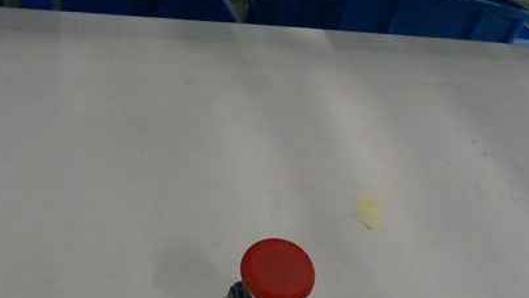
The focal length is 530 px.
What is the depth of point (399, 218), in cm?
42.1
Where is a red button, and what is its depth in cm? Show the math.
Position in the image: (277, 269)
Edge pixels: (240, 272), (314, 272)
Size in the image = 314 − 240 = 74 px
Physical size ≈ 3.7 cm
Distance from the camera = focal length × physical size ÷ size in the image = 530 × 3.7 ÷ 74 = 26.5 cm
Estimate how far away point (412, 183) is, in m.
0.45
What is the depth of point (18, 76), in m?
0.39
